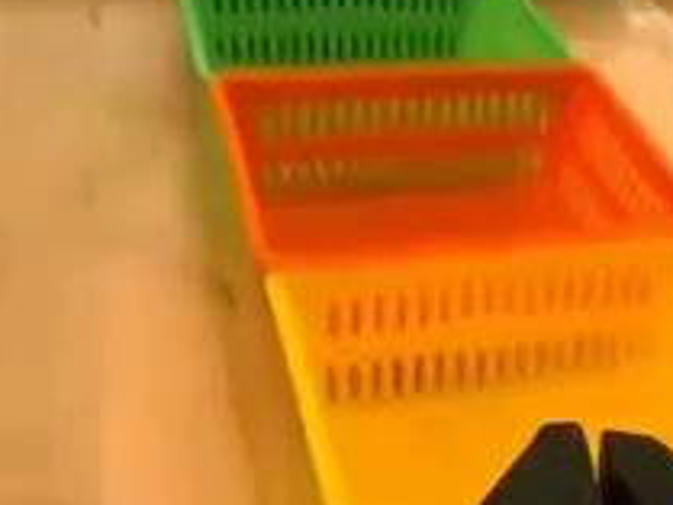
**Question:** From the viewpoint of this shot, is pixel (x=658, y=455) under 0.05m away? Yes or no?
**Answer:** no

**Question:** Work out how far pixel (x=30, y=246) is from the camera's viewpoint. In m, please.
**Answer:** 0.398m from the camera.

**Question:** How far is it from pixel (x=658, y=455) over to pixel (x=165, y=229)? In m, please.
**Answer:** Looks like 0.332m.

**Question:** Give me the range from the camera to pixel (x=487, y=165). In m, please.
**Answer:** It's 0.425m away.

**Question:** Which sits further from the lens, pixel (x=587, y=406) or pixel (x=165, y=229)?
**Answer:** Pixel (x=165, y=229) is the more distant one.

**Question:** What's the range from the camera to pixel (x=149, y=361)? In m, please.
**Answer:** The camera is 0.354m from pixel (x=149, y=361).

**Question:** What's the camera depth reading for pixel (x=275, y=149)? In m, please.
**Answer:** The depth is 0.404m.

